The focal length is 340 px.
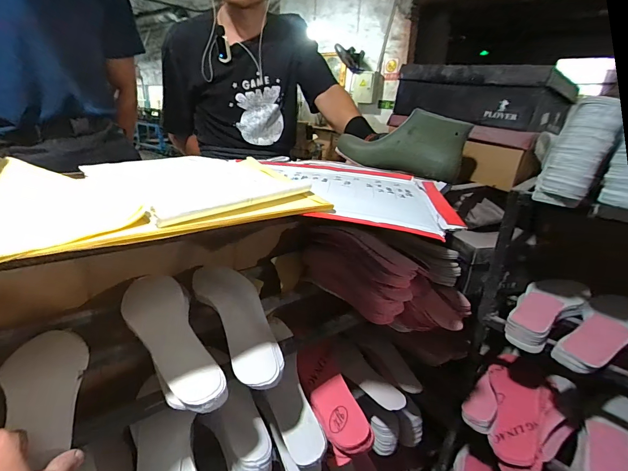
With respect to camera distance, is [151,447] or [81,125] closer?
[151,447]

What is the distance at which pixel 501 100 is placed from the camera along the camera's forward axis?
0.656m

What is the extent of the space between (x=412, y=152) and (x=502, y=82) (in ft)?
0.699

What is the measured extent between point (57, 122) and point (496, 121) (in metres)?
0.906

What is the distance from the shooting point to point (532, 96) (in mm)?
631

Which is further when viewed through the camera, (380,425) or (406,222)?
(380,425)

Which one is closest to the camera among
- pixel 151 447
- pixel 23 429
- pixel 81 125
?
pixel 23 429

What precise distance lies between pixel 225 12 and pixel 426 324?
92.5cm

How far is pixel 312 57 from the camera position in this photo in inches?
39.07

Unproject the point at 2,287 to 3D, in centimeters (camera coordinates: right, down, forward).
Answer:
(-42.5, 7.0, 46.0)

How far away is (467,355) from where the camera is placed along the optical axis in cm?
71.9

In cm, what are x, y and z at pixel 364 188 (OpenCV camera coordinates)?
(7.6, -7.0, 50.3)

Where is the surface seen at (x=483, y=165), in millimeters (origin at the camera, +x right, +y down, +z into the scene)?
(349, -144, 694)

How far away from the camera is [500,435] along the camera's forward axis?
1.997 feet

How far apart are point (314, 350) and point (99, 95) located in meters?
0.827

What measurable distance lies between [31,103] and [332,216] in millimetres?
682

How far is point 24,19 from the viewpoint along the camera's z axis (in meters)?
0.628

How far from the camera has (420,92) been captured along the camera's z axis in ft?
2.579

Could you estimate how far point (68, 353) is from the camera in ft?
1.354

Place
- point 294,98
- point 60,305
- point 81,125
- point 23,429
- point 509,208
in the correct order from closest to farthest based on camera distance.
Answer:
1. point 23,429
2. point 60,305
3. point 509,208
4. point 81,125
5. point 294,98

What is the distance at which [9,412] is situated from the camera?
32.6 cm

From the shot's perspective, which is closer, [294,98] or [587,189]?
[587,189]

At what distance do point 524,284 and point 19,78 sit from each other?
3.499 ft
